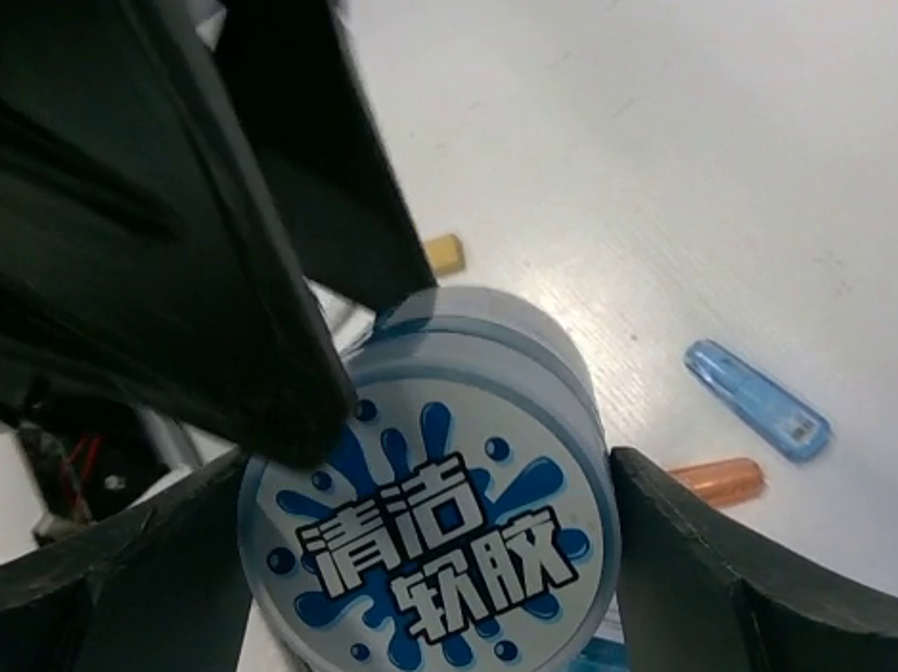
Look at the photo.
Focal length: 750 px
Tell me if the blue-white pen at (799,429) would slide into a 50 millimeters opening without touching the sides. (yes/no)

Yes

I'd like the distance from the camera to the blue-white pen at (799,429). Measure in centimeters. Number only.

38.6

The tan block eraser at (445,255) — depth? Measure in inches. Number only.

19.7

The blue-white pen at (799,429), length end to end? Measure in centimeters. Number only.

8.5

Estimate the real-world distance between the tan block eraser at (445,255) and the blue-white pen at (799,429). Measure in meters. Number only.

0.242

